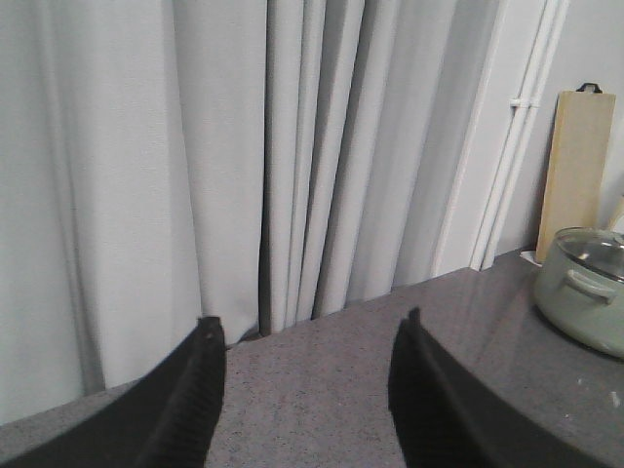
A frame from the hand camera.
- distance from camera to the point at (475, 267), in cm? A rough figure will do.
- Around 104cm.
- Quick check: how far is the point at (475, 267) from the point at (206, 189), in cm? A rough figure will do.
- Around 67cm.
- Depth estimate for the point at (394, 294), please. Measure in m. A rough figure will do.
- Around 0.87m.
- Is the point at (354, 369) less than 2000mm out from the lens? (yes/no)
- Yes.
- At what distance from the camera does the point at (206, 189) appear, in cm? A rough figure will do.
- Around 60cm.
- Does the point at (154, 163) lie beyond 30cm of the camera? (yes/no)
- Yes.
